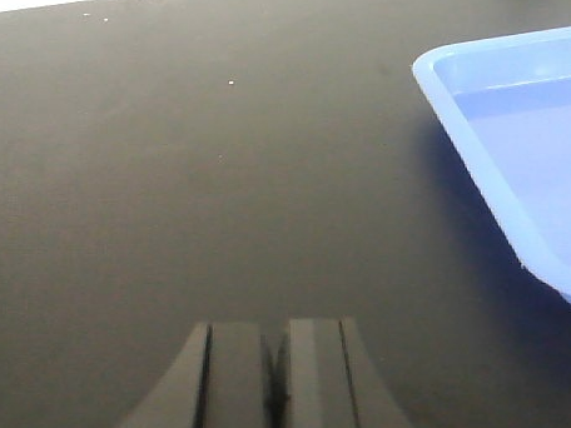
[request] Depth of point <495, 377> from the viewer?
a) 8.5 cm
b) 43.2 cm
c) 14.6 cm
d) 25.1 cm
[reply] d)
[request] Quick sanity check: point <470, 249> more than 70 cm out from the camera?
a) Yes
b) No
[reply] b)
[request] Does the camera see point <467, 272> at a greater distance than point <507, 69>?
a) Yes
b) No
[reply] b)
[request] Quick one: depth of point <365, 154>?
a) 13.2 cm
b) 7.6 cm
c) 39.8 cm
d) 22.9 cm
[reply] c)
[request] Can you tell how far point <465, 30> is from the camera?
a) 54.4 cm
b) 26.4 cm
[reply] a)
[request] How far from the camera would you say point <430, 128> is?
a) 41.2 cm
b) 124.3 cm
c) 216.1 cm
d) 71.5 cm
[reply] a)
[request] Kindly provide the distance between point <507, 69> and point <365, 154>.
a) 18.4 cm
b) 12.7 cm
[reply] b)
